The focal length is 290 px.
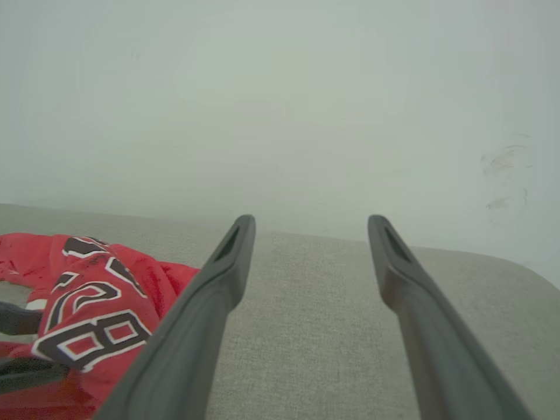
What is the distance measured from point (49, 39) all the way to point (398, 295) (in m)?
0.793

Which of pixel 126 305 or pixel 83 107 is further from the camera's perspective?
pixel 83 107

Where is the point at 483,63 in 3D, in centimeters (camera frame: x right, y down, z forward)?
(36.3, -26.3, 46.4)

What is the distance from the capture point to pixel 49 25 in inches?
22.46

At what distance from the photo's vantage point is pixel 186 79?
566 millimetres

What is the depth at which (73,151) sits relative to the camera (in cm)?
67.6

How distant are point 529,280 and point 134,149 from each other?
76.3 centimetres

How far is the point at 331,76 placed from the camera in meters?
0.517

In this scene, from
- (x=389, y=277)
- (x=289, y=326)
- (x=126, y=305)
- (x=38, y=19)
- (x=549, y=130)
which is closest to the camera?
(x=389, y=277)

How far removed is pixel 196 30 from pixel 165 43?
66 millimetres

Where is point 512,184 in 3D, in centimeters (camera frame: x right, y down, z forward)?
(48.0, -5.3, 53.6)

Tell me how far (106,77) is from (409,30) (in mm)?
589

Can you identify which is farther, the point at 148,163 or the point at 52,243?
the point at 148,163

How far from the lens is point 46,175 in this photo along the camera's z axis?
71.8 centimetres

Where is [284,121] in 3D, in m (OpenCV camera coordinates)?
(0.010, -0.177, 0.564)

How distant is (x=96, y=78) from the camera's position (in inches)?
23.48

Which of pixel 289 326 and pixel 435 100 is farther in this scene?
pixel 435 100

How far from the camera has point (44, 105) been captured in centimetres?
64.1

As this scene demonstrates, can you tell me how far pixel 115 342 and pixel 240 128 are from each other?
48.1 centimetres

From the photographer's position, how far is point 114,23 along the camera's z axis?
548mm

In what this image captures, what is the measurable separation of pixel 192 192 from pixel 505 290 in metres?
0.605

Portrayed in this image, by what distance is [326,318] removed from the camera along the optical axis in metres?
0.281

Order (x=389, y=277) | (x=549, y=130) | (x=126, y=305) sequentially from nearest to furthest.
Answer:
(x=389, y=277) < (x=126, y=305) < (x=549, y=130)
